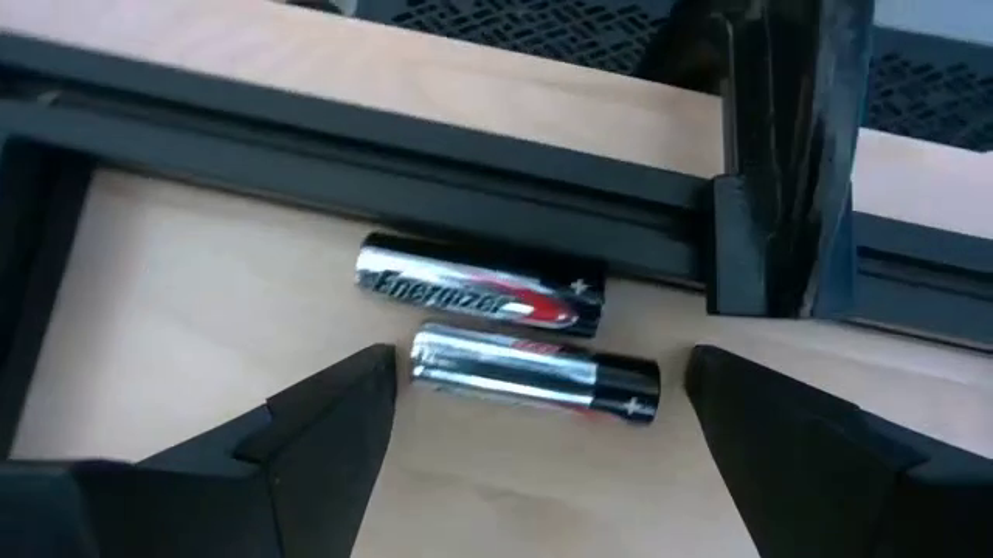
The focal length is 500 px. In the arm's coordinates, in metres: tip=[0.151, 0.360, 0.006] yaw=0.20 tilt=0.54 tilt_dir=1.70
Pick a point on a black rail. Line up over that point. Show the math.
Black rail: at (390, 161)
Where the gripper would land: (547, 371)
Gap right in the image ≈ -0.031 m
Gap up in the image ≈ 0.039 m
Image right, in the arm's axes = (cos(yaw), sin(yaw)) = (cos(0.20), sin(0.20)) = (0.980, 0.199)
Image up, in the arm's axes = (-sin(yaw), cos(yaw)) = (-0.199, 0.980)
Move = gap right · image right + gap up · image up = -0.031 · (0.980, 0.199) + 0.039 · (-0.199, 0.980) = (-0.038, 0.032) m
New position = tip + move = (0.151, 0.360) + (-0.038, 0.032) = (0.113, 0.392) m
Length of the move = √((-0.038)² + 0.032²) = 0.050 m
Lined up to begin with (within 0.02 m)? 0.050 ≥ 0.02, so no
